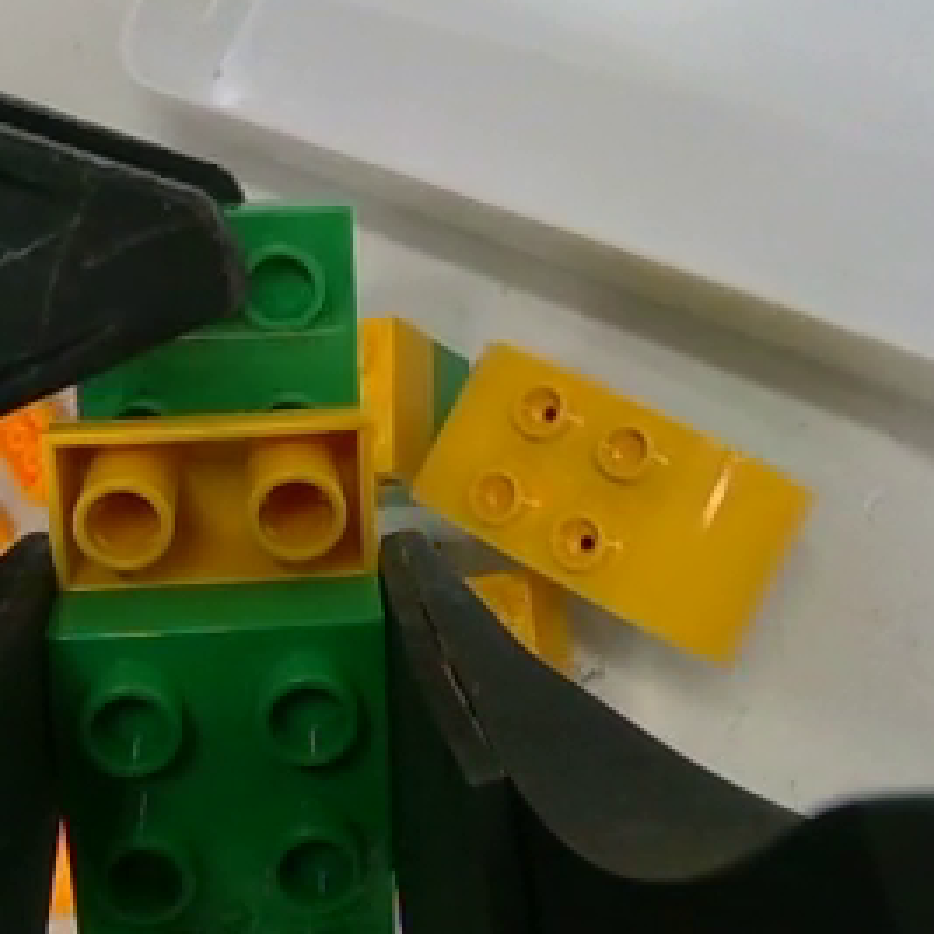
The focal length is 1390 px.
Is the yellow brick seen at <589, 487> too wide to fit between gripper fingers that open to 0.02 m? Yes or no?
Yes.
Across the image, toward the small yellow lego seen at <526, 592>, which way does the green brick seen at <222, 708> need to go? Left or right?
Right.
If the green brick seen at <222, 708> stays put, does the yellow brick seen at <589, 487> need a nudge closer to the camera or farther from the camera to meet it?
Closer.
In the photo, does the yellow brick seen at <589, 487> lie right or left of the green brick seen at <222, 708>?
Right.
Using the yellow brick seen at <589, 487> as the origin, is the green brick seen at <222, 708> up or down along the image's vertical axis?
Down.
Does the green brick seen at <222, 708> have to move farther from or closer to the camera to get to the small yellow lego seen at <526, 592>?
Farther.
